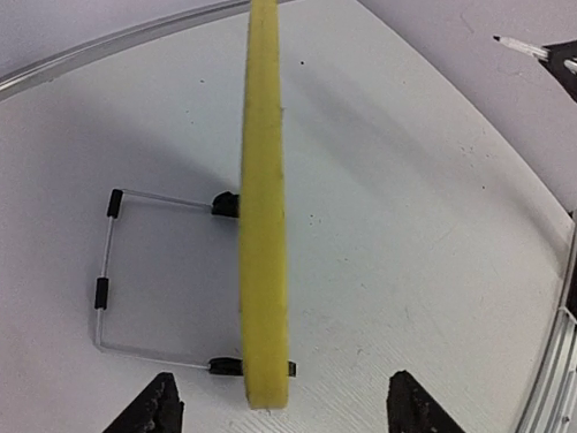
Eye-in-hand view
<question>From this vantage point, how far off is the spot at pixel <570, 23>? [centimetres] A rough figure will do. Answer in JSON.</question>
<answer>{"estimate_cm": 52}</answer>
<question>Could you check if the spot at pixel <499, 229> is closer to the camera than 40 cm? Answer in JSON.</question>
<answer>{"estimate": false}</answer>
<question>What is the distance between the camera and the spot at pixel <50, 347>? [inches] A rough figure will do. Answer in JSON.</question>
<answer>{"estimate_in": 11}</answer>
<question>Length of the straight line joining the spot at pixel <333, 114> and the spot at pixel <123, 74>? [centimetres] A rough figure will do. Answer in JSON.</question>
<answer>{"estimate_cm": 28}</answer>
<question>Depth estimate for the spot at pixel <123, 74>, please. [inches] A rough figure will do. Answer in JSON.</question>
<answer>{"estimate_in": 17}</answer>
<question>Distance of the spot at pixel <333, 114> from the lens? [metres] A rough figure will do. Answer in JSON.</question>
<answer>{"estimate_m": 0.52}</answer>
